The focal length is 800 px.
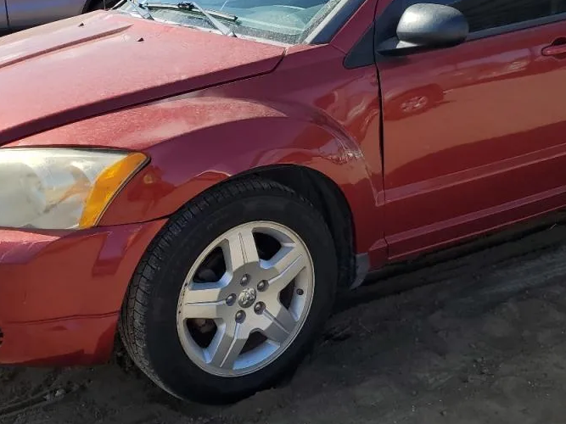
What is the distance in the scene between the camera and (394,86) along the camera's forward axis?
296 centimetres

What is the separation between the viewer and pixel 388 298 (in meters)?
3.61

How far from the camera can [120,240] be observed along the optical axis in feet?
8.13

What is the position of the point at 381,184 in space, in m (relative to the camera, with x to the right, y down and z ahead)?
(0.38, -0.11, 3.03)

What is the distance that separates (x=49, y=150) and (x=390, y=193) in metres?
1.28

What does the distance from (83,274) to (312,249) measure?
2.66 ft

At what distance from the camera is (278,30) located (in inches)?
119

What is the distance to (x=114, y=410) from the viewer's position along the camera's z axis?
2910 mm

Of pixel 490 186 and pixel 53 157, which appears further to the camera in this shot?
pixel 490 186

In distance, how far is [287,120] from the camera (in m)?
2.73

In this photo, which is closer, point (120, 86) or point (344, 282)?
point (120, 86)

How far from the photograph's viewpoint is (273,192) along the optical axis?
2.73 m

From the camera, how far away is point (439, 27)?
2.82m

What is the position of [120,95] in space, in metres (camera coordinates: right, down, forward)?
(-0.53, -0.38, 2.64)

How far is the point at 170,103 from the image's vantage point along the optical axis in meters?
2.64

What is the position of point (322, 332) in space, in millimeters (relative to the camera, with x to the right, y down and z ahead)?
(168, 499, 3359)

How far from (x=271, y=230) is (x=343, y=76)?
2.01 ft

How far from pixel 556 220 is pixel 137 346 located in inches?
105

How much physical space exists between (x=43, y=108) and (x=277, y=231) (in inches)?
34.3

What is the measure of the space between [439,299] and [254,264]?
1164mm

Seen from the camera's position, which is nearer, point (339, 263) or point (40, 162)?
point (40, 162)
